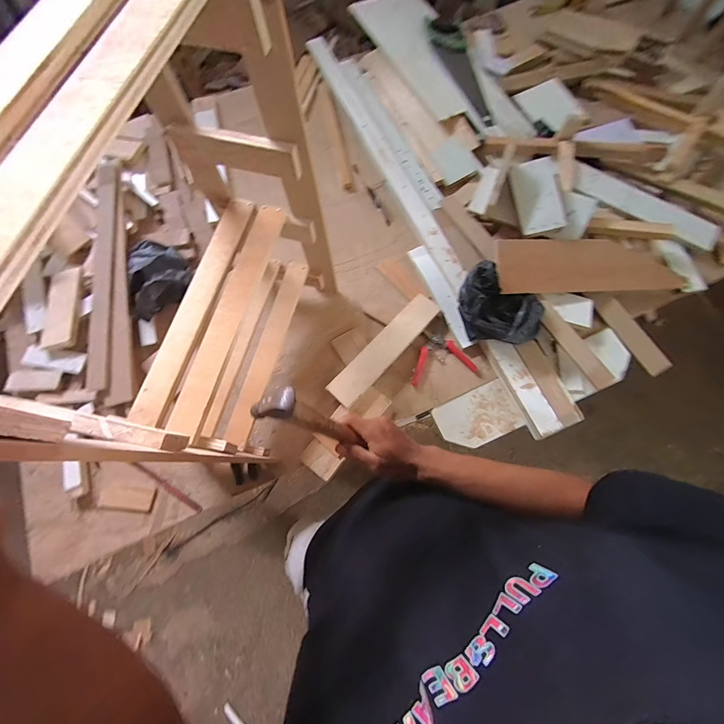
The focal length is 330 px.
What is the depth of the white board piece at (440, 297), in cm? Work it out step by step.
Edges: (416, 248), (472, 345)
True span parallel to the image plane ~ 27.7 cm
Span in pixels = sqrt((472 - 416)**2 + (345 - 248)**2) = 112 px
Distance = focal length * true span / span in pixels = 330 * 27.7 / 112 = 81.6 cm
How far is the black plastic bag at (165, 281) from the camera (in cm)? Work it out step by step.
Edges: (148, 240), (148, 322)
True span parallel to the image plane ~ 19.7 cm
Span in pixels = 322 - 240 = 82 px
Distance = focal length * true span / span in pixels = 330 * 19.7 / 82 = 79.3 cm
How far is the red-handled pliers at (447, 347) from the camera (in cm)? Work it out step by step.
Edges: (412, 374), (480, 373)
True span parallel to the image plane ~ 16.0 cm
Span in pixels = sqrt((480 - 412)**2 + (374 - 373)**2) = 68 px
Distance = focal length * true span / span in pixels = 330 * 16.0 / 68 = 77.6 cm
